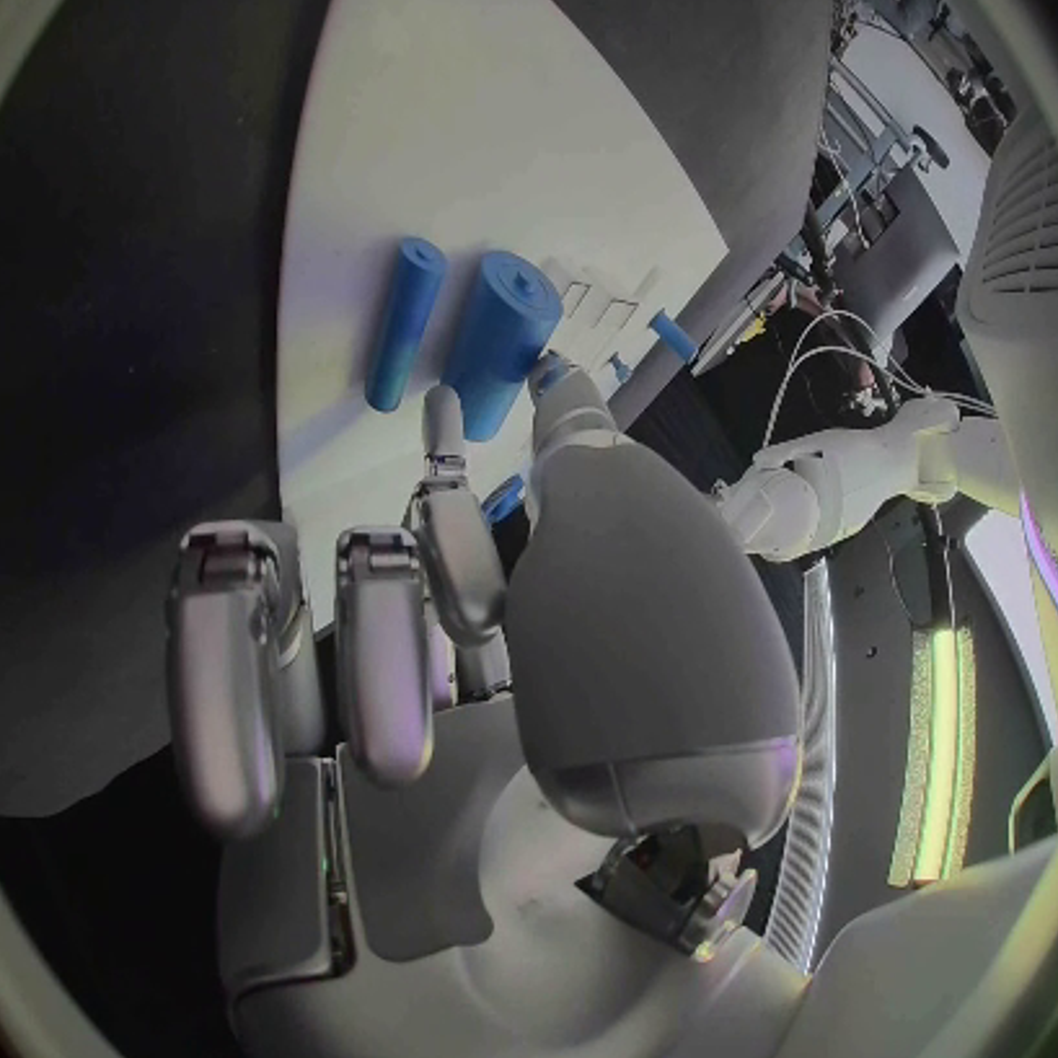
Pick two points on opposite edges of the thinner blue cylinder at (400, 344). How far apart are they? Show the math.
Actual size ~ 4.8 cm
Opposite edges: (385, 412), (425, 241)
Size in the image = sqrt((425 - 385)**2 + (412 - 241)**2) = 176 px
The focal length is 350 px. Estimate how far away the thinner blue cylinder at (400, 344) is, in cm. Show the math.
Distance = focal length * actual size / size in the image = 350 * 4.8 / 176 = 9.5 cm
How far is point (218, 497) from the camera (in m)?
0.104
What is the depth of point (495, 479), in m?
0.342
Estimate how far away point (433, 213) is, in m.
0.086
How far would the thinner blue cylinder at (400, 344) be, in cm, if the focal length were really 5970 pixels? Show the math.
Distance = focal length * actual size / size in the image = 5970 * 4.8 / 176 = 162.8 cm
